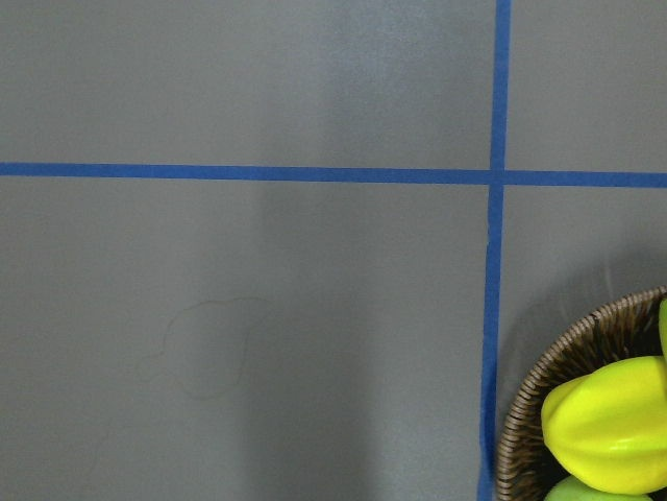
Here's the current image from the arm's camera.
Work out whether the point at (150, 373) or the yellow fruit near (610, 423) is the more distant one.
The point at (150, 373)

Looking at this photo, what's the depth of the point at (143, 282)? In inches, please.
~13.9 inches

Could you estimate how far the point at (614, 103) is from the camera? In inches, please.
~12.9 inches

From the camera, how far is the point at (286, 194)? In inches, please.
~13.6 inches

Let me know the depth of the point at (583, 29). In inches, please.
~13.0 inches

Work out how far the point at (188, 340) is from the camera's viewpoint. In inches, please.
~13.7 inches

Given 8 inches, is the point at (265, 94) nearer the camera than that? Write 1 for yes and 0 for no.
0

